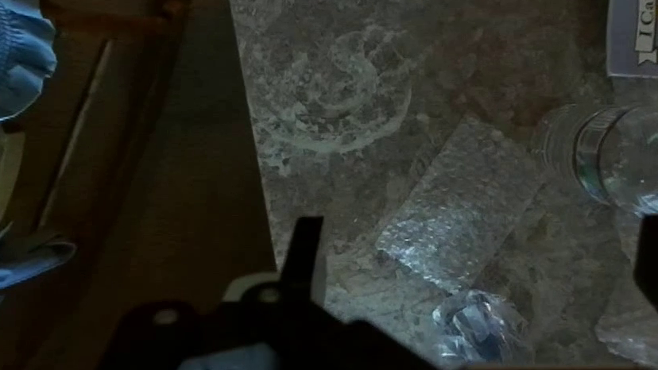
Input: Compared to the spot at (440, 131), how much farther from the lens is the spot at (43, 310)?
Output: 64.1 cm
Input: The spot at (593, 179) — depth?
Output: 32.0 cm
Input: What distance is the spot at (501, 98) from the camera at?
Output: 43.7 cm
